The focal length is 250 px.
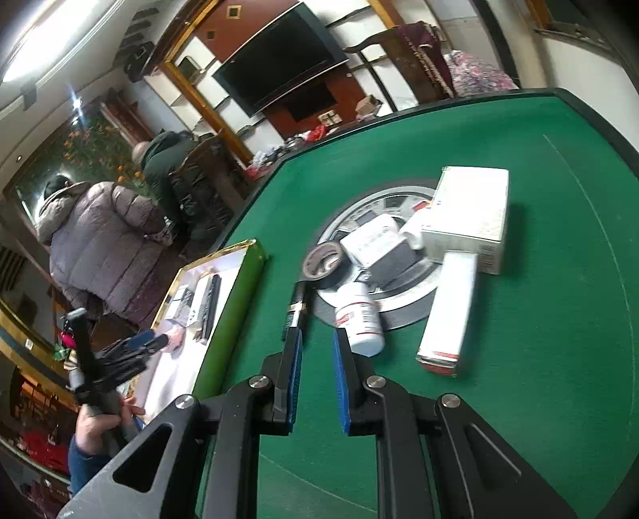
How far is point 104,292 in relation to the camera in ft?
2.346

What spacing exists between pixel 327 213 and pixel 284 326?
19.4 centimetres

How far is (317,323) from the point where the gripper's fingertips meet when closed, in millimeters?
125

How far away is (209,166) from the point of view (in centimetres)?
110.8

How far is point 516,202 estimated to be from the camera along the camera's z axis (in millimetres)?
192

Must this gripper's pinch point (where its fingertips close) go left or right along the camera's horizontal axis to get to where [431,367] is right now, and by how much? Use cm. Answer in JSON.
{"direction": "right", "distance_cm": 7.9}

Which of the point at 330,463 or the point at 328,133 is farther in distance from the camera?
the point at 328,133

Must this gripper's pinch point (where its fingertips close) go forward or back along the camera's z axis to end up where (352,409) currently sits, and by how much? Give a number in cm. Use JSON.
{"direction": "back", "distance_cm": 6.1}

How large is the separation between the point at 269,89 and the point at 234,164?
1.239 m

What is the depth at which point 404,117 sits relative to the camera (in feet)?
1.547

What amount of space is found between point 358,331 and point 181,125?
3.420 metres

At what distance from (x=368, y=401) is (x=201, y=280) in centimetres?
43.5

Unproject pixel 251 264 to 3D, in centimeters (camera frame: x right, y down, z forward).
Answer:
(-9.5, -1.3, 35.5)

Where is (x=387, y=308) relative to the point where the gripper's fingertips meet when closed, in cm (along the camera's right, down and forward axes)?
(6.3, -0.4, 8.6)

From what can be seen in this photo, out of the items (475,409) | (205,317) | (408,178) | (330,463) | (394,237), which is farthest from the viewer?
(205,317)

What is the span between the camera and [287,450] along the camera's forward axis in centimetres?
17.8

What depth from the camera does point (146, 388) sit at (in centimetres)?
36.4

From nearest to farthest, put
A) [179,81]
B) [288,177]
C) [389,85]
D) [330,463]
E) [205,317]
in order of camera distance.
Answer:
[330,463] → [205,317] → [288,177] → [389,85] → [179,81]

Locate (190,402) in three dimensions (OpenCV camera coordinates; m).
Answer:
(-0.039, 0.041, 0.062)

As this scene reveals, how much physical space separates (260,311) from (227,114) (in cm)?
290.0

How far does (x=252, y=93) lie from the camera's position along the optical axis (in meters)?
1.907

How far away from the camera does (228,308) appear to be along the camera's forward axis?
30.8 cm

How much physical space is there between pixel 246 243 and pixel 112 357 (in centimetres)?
26.9

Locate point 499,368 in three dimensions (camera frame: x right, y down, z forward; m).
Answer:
(0.130, 0.068, 0.130)

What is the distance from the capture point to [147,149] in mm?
1002

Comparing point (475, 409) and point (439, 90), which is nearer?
point (475, 409)

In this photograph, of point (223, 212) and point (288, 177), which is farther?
point (223, 212)
